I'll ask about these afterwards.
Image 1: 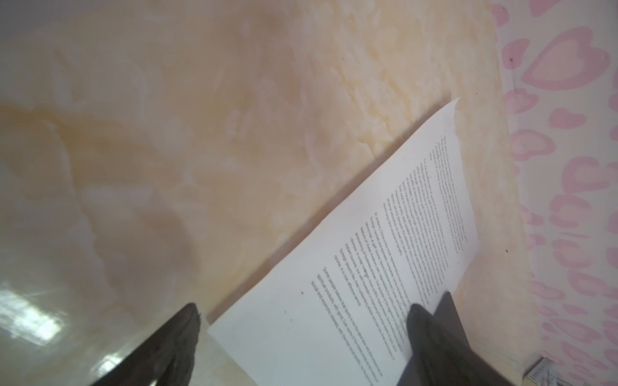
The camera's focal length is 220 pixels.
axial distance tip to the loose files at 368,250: 81 millimeters.
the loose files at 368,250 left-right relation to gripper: Right.
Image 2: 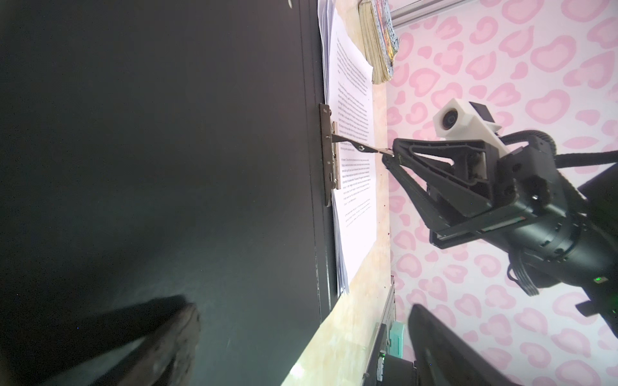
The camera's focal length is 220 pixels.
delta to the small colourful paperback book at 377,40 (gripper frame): Right: 141 millimeters, up: 143 millimeters, forward: 396 millimeters.
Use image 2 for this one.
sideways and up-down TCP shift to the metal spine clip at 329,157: Right: 31 millimeters, up: 19 millimeters.
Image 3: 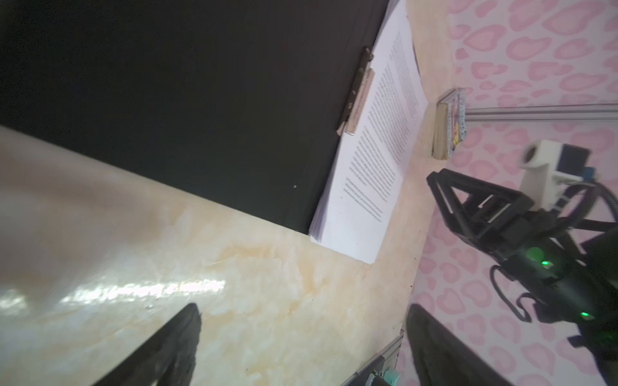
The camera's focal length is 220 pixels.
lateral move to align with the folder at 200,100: Left: 56 millimeters.
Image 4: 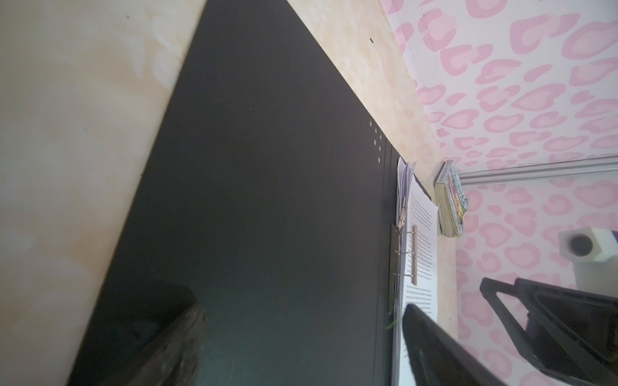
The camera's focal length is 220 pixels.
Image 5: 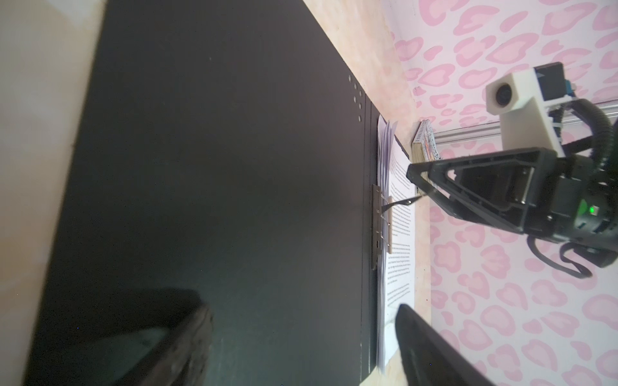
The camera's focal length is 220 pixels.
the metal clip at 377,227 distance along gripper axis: 165 millimeters.
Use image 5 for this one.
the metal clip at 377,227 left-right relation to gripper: Right.
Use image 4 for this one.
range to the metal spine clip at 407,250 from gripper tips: 254 millimeters.
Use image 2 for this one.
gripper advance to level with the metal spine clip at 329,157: 154 millimeters.
